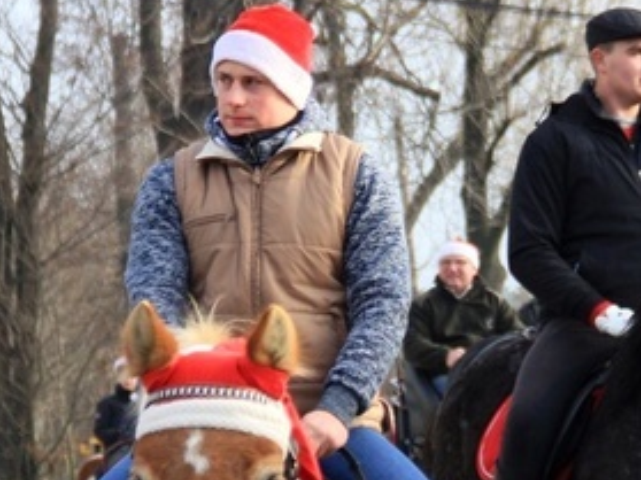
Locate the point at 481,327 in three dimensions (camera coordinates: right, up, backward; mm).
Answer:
(1164, -633, -16339)

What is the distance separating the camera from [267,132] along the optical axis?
19.5 ft

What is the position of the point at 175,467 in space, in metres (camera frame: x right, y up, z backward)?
(-0.30, -0.47, -4.69)

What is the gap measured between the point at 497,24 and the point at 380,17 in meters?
1.86

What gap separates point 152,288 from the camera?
5.78 metres

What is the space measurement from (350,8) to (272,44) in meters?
28.7

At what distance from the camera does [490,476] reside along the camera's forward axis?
8.22 meters

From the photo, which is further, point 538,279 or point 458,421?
point 458,421

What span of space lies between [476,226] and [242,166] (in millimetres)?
27929

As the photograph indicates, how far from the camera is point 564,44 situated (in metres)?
35.0

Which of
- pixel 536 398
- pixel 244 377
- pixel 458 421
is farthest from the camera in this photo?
pixel 458 421

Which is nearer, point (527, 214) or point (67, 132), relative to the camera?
point (527, 214)

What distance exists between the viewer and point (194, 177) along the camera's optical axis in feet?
19.5

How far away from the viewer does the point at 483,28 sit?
34.7 m

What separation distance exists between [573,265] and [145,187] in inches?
97.5

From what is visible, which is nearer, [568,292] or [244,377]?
[244,377]

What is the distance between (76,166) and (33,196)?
98cm

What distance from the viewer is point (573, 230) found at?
26.4ft

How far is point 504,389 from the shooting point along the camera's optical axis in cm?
906

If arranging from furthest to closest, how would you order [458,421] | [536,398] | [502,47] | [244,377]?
[502,47]
[458,421]
[536,398]
[244,377]

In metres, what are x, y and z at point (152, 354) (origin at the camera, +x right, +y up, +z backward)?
(-0.36, -0.25, -4.93)

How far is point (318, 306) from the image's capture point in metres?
5.90

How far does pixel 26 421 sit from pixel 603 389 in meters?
31.3
